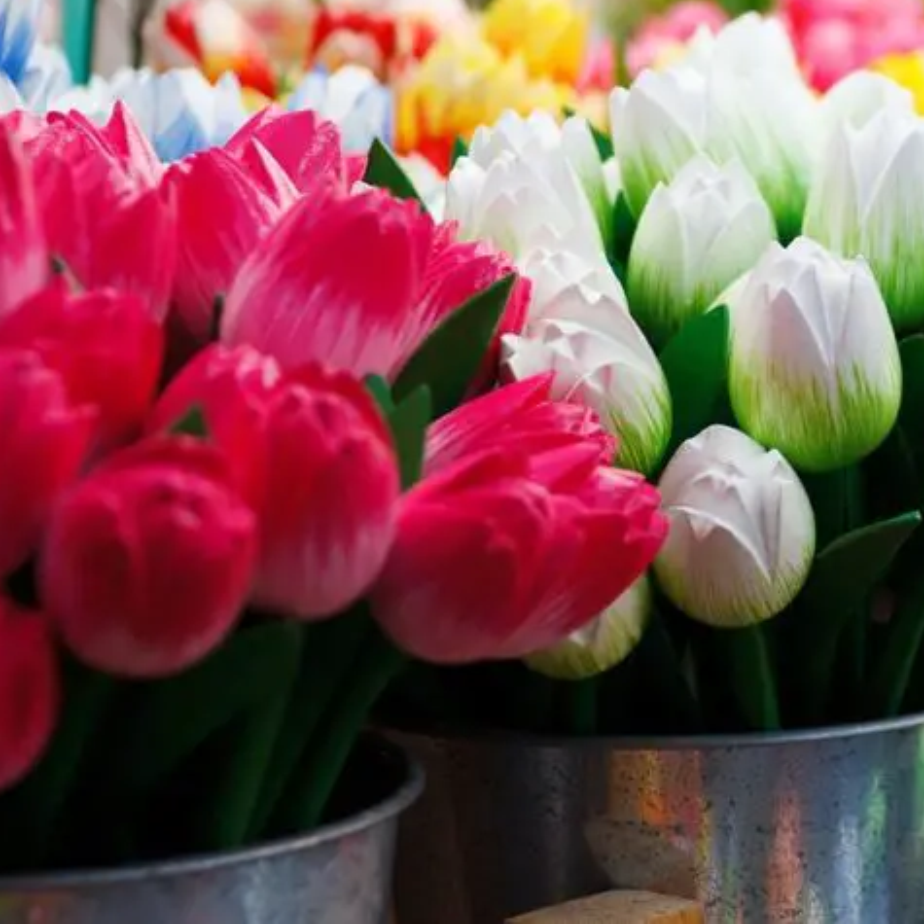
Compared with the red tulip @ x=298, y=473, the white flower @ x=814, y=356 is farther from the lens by eighteen centimetres.
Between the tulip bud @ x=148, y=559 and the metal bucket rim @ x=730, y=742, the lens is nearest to the tulip bud.
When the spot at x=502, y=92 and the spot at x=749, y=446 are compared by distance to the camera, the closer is the spot at x=749, y=446.
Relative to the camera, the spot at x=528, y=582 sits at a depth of one hundred one centimetres.
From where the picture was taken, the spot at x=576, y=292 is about one hundred fifteen centimetres away.
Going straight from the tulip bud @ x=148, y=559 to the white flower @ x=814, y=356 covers twenty-five centimetres.
